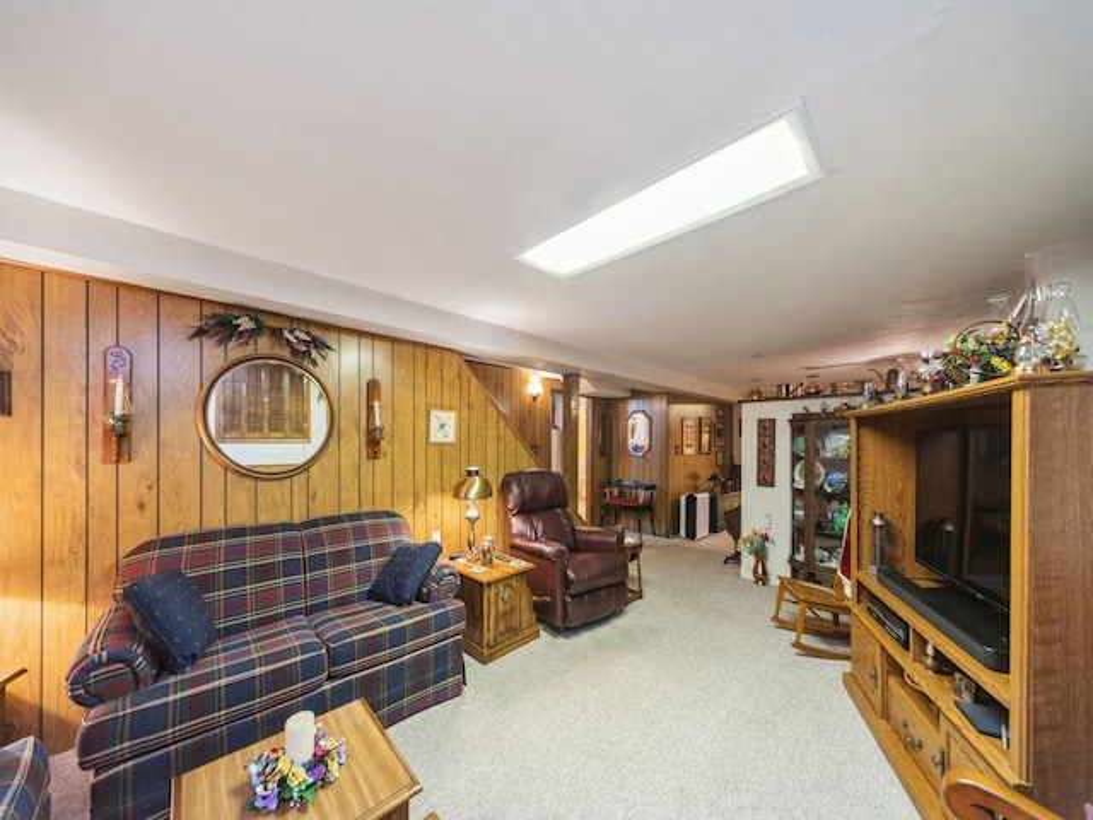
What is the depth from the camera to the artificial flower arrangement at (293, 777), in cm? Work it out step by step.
Edge pixels: (245, 805), (347, 756)
True size across the line of sight ~ 34.3 cm
Size in the image = sqrt((347 - 245)**2 + (805 - 756)**2) = 113 px
Focal length ~ 430 px
Distance = focal length * true size / size in the image = 430 * 34.3 / 113 = 130.5 cm
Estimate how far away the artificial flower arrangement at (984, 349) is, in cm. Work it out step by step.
Edge pixels: (940, 353), (1016, 352)
True size across the line of sight ~ 27.6 cm
Size in the image = sqrt((1016 - 940)**2 + (353 - 352)**2) = 76 px
Distance = focal length * true size / size in the image = 430 * 27.6 / 76 = 156.2 cm
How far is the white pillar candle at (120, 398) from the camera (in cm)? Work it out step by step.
Edge pixels: (117, 376), (120, 415)
True size across the line of sight ~ 19.5 cm
Size in the image = sqrt((120 - 117)**2 + (415 - 376)**2) = 39 px
Distance = focal length * true size / size in the image = 430 * 19.5 / 39 = 215.0 cm
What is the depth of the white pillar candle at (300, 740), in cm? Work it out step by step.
Edge pixels: (301, 711), (297, 763)
True size across the line of sight ~ 16.7 cm
Size in the image = sqrt((301 - 297)**2 + (763 - 711)**2) = 52 px
Distance = focal length * true size / size in the image = 430 * 16.7 / 52 = 138.1 cm
